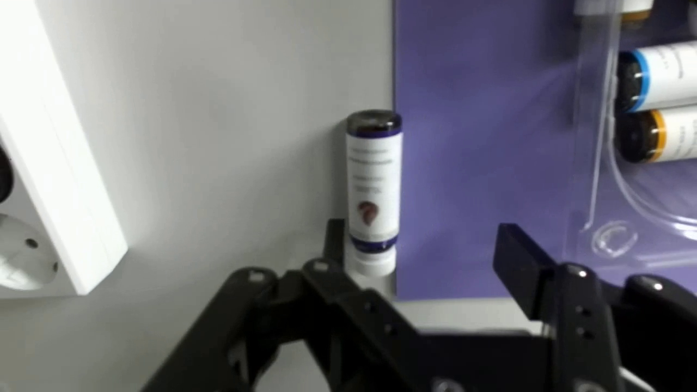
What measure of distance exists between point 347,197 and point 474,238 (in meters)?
0.070

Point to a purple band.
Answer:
[374, 245]

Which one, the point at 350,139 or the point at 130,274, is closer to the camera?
the point at 350,139

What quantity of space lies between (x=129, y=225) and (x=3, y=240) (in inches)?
2.05

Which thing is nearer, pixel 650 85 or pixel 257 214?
pixel 650 85

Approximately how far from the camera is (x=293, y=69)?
6.88 inches

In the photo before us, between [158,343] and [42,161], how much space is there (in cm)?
13.8

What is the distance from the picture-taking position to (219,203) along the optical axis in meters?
0.206

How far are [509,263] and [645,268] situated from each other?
4.62 inches

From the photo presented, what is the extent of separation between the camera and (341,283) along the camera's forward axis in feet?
0.369

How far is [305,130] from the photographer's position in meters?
0.187

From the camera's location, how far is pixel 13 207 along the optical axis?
162 mm

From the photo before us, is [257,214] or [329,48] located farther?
[257,214]

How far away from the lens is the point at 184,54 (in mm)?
173

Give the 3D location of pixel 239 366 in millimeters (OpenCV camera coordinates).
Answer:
(-25, 38, 90)

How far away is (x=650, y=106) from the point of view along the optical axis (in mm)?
151

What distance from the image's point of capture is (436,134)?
18.6cm

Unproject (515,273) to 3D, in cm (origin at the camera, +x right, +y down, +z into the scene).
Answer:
(5.9, 2.7, 14.3)
